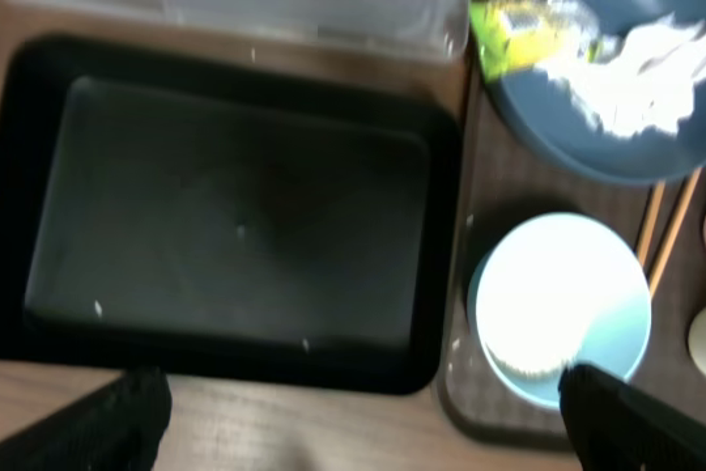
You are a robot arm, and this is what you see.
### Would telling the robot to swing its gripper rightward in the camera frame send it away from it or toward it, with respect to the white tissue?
Toward it

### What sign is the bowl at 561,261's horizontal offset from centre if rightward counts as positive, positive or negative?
Positive

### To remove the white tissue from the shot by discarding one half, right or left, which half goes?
Right

